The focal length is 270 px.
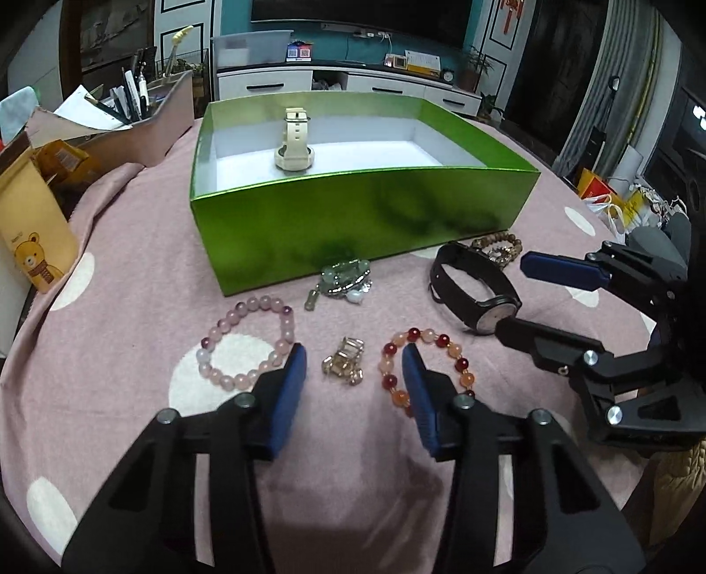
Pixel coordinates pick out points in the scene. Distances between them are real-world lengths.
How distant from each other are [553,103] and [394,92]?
1.902 meters

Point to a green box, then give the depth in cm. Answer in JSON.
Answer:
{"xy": [353, 221], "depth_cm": 15.4}

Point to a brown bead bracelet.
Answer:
[497,250]

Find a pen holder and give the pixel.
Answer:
(133,102)

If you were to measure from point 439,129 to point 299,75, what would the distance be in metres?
1.556

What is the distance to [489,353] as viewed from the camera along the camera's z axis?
0.512 ft

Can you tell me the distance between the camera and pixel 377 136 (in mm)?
328

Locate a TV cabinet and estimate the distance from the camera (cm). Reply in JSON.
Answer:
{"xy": [353, 80], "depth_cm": 144.1}

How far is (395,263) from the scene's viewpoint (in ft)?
0.642

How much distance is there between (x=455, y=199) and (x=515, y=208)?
0.316ft

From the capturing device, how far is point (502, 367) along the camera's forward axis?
0.150 metres

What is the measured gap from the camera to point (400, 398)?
13.1cm

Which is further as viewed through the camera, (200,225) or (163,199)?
(163,199)

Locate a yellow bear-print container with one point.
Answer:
(33, 234)

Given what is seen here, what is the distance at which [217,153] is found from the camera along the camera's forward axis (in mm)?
259

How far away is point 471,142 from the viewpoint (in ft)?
0.850

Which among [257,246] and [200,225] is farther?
[257,246]

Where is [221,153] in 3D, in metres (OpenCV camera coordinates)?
(-0.151, -0.145, 0.261)

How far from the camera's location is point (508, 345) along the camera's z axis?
11.2cm

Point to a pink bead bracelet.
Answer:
[247,340]

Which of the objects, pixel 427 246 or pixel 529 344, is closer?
pixel 529 344

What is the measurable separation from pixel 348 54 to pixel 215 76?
994 mm

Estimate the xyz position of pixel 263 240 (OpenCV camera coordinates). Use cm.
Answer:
(-4.7, -2.1, 13.8)
